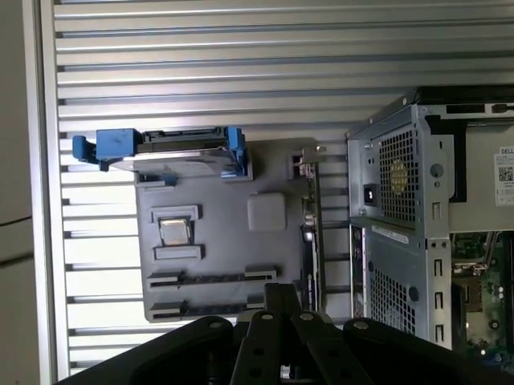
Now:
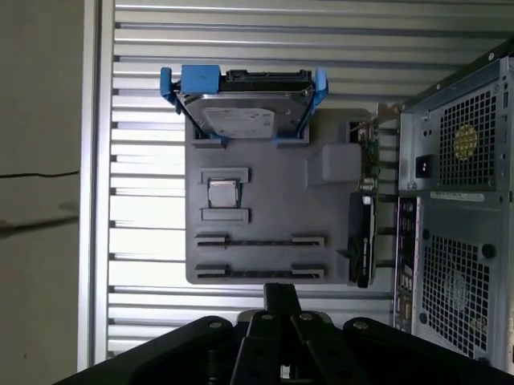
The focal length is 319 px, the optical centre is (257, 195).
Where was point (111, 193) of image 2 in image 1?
[65, 237]
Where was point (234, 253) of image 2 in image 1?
[190, 290]
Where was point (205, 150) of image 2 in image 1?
[153, 190]
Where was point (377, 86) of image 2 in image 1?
[323, 113]
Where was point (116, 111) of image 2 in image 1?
[64, 154]
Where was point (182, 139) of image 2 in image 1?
[132, 179]
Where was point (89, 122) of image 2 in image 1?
[38, 167]
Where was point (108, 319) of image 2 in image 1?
[70, 363]
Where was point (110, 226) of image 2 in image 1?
[66, 269]
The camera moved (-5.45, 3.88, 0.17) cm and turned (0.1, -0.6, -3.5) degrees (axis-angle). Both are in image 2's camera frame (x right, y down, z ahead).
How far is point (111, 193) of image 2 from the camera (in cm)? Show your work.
Match in image 1: (65, 237)
Lens distortion: small
Without the rotation = (65, 237) rotated by (-0.1, 0.6, 3.5) degrees = (67, 226)
Parallax in x = 67 - 111 = -44 px
Pixels from centre = 67 - 257 = -190 px
Depth = (focal length * move right - pixels from centre * move ahead) / parallax = (319 * (-5.45) - (-190) * 0.17) / (-44) = (-1738.55 - (-32.3)) / (-44) = -1706.25 / (-44) = 38.8 cm
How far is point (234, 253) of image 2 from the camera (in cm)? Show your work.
Match in image 1: (190, 290)
Lens distortion: small
Without the rotation = (190, 290) rotated by (-0.1, 0.6, 3.5) degrees = (188, 286)
Parallax in x = 188 - 234 = -46 px
Pixels from centre = 188 - 257 = -69 px
Depth = (focal length * move right - pixels from centre * move ahead) / parallax = (319 * (-5.45) - (-69) * 0.17) / (-46) = (-1738.55 - (-11.73)) / (-46) = -1726.82 / (-46) = 37.5 cm
